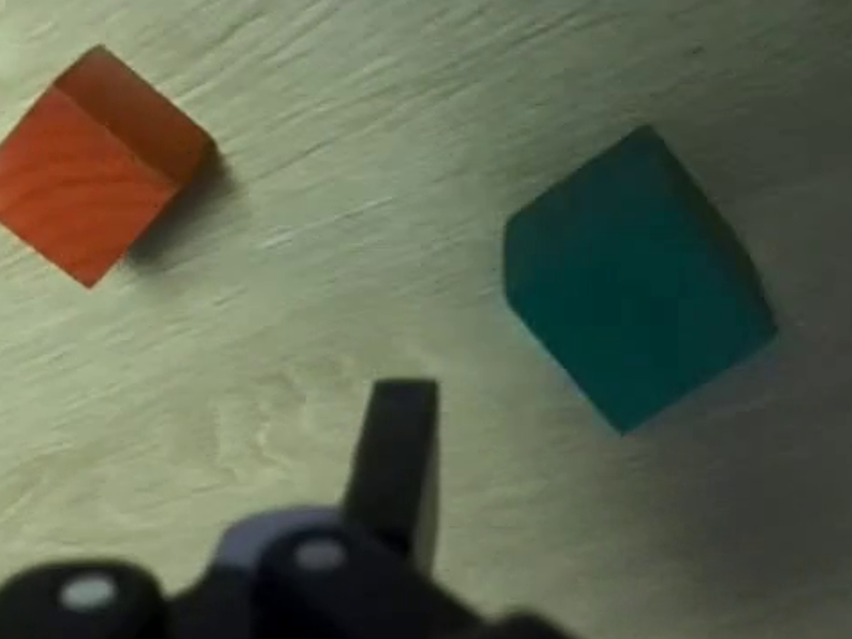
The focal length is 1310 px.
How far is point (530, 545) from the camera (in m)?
0.413
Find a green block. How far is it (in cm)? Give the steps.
Location: (638, 283)
Edges: (560, 181), (705, 384)
Span in pixels = √((705 − 560)² + (384 − 181)²) = 249 px
Actual span ≈ 6.6 cm
Distance = focal length × actual span / span in pixels = 1310 × 6.6 / 249 = 34.7 cm
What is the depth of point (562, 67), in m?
0.346
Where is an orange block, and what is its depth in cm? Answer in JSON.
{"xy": [88, 172], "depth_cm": 32.3}
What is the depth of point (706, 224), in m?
0.331
